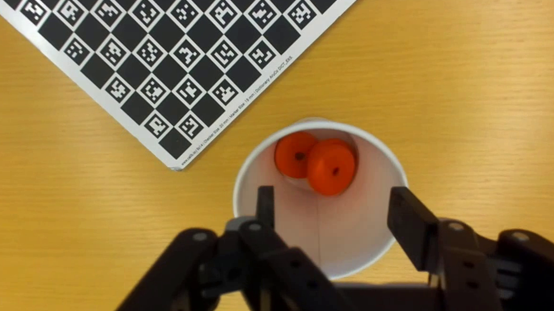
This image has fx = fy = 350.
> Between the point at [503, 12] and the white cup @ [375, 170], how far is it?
Approx. 14.6 cm
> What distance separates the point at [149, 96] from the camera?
Approx. 27.3 cm
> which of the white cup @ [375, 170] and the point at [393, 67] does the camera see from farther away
The point at [393, 67]
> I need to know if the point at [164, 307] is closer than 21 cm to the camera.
Yes
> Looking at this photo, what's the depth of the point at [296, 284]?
Approx. 8.7 cm
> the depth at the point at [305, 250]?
Approx. 21.0 cm
